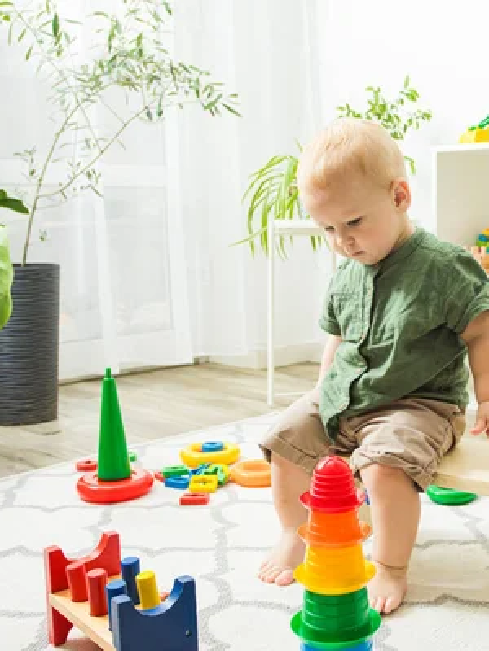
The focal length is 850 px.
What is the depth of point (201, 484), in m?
1.803
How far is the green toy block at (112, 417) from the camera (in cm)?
174.2
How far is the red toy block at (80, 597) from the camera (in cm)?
113.4
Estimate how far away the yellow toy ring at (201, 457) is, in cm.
196.9
